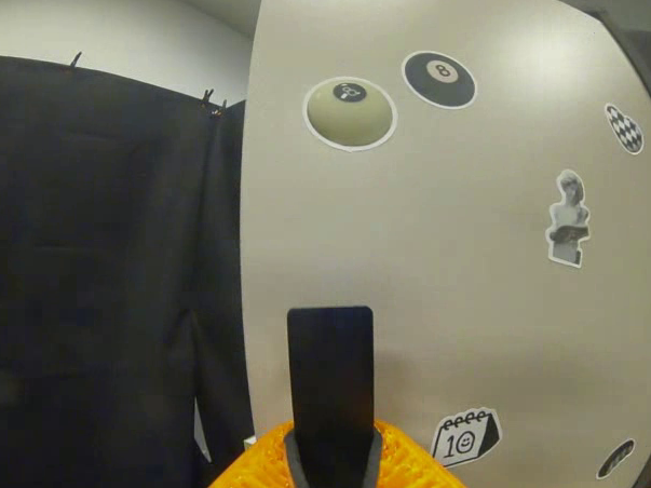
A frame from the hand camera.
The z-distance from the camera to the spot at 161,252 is 1.001 m.
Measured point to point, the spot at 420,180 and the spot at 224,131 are 1.198 m apart.
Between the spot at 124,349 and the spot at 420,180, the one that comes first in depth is the spot at 420,180.
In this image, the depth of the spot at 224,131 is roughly 1.197 m.
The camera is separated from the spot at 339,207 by 0.160 m.
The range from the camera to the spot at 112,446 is 0.687 m.
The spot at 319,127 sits 0.168 m from the camera.
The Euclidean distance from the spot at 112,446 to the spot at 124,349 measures 0.331 m.
